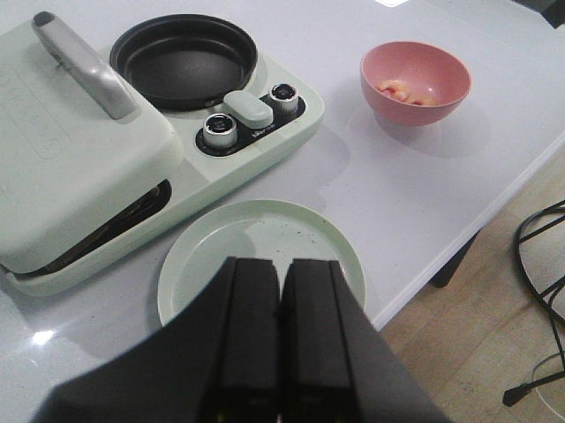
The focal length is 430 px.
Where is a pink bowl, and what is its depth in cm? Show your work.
Position in the image: (428, 70)
Opposite edges: (361, 83), (470, 83)
Apparent size = 470 − 361 = 109 px
Real size ≈ 13.3 cm
Depth = focal length × real size / apparent size = 430 × 13.3 / 109 = 52.5 cm
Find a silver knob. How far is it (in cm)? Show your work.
Position in the image: (221, 128)
Opposite edges: (203, 131), (237, 131)
Apparent size = 237 − 203 = 34 px
Real size ≈ 3.2 cm
Depth = focal length × real size / apparent size = 430 × 3.2 / 34 = 40.5 cm
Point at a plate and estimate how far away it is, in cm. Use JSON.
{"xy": [277, 231], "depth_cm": 44.1}
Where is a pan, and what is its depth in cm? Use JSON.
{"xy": [183, 61], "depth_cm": 54.0}
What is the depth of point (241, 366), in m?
0.075
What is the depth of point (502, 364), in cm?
119.6
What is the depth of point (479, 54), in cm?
66.8
